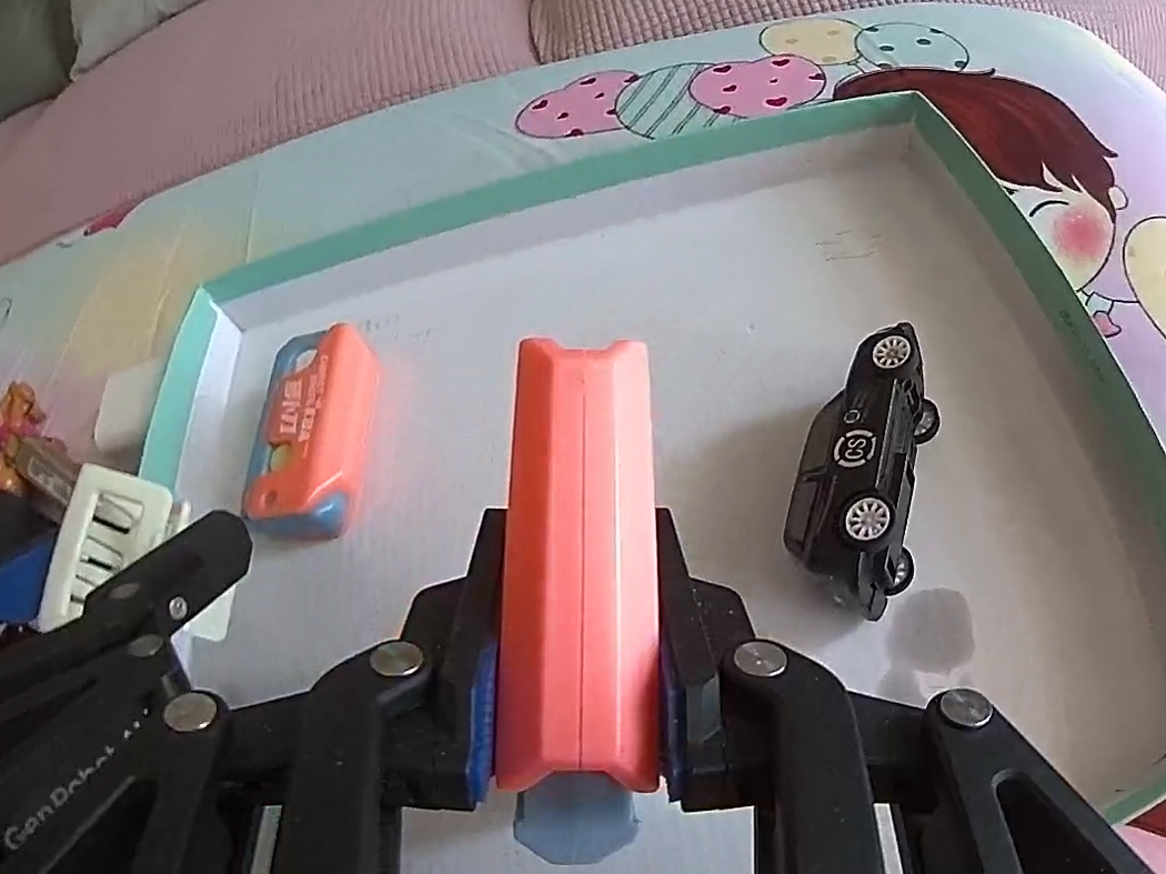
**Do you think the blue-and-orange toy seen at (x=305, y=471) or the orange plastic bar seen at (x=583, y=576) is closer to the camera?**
The orange plastic bar

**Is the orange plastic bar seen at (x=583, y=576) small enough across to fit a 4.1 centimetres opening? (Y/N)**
Y

